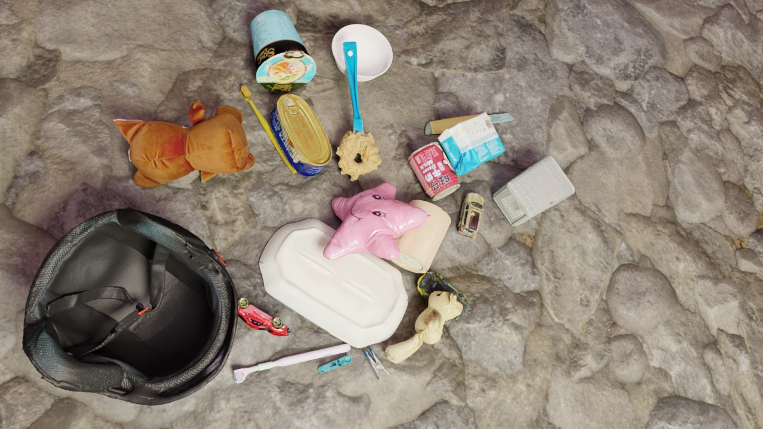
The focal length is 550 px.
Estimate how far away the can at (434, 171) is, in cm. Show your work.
Endpoints: (421, 147), (447, 195)
Physical size ≈ 10.3 cm
Size in the image = √((447 - 421)² + (195 - 147)²) = 55 px
Distance from the camera = focal length × physical size / size in the image = 550 × 10.3 / 55 = 103.0 cm
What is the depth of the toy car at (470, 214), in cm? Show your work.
Endpoints: (476, 192), (465, 235)
Physical size ≈ 8.4 cm
Size in the image = √((476 - 465)² + (235 - 192)²) = 44 px
Distance from the camera = focal length × physical size / size in the image = 550 × 8.4 / 44 = 105.0 cm
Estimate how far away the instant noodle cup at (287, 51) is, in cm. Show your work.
Endpoints: (279, 10), (279, 93)
Physical size ≈ 15.3 cm
Size in the image = 93 - 10 = 83 px
Distance from the camera = focal length × physical size / size in the image = 550 × 15.3 / 83 = 101.4 cm
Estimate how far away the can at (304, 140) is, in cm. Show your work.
Endpoints: (280, 96), (320, 171)
Physical size ≈ 15.2 cm
Size in the image = √((320 - 280)² + (171 - 96)²) = 85 px
Distance from the camera = focal length × physical size / size in the image = 550 × 15.2 / 85 = 98.4 cm
